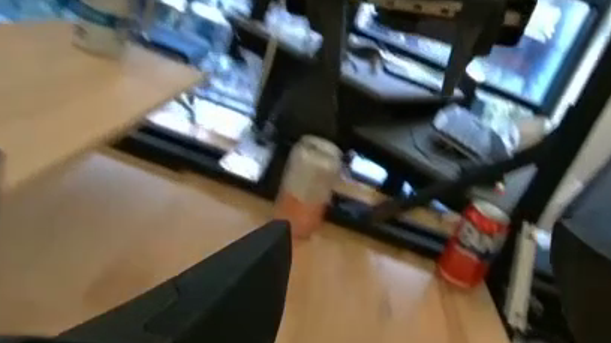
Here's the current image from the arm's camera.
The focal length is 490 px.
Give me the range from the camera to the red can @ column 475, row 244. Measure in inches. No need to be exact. 26 inches
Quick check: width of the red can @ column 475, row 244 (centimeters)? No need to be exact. 6 centimeters
